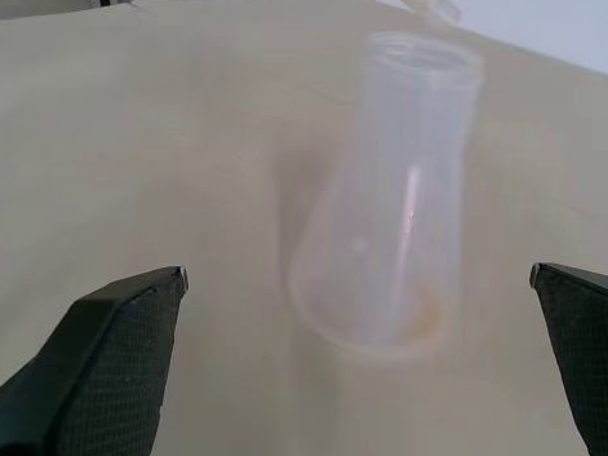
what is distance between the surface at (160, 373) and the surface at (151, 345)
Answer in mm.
~7 mm
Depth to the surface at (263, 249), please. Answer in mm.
It's roughly 270 mm from the lens.
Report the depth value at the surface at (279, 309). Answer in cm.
It's about 23.8 cm away.
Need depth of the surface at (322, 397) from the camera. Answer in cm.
Close to 20.0 cm.
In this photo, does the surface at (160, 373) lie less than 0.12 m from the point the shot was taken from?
yes
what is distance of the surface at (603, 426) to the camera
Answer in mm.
It's 72 mm away.
